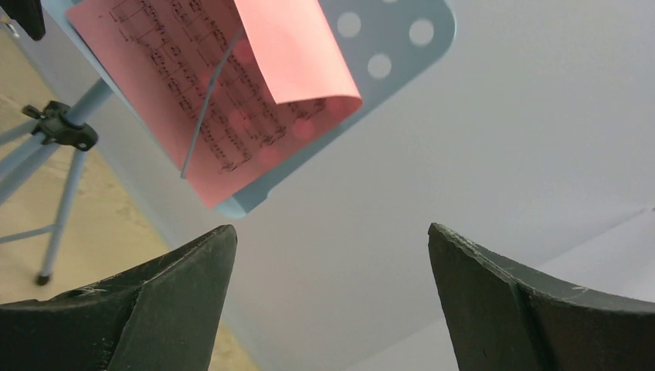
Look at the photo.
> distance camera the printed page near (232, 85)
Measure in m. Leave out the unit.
0.299
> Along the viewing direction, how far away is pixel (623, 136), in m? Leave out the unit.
0.645
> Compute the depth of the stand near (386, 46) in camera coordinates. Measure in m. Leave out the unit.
0.276
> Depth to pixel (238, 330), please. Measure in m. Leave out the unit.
0.844
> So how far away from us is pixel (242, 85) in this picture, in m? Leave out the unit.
0.299
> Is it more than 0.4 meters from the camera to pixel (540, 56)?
Yes.
